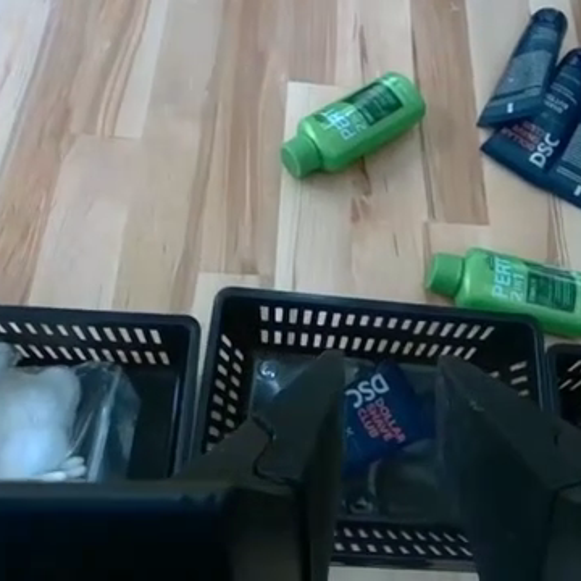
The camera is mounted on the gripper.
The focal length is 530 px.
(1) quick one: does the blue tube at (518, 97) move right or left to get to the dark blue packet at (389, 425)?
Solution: Left
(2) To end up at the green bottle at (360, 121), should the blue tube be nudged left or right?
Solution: Left
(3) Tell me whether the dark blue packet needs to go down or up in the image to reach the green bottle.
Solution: Up
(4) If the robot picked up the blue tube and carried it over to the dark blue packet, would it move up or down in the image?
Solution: Down
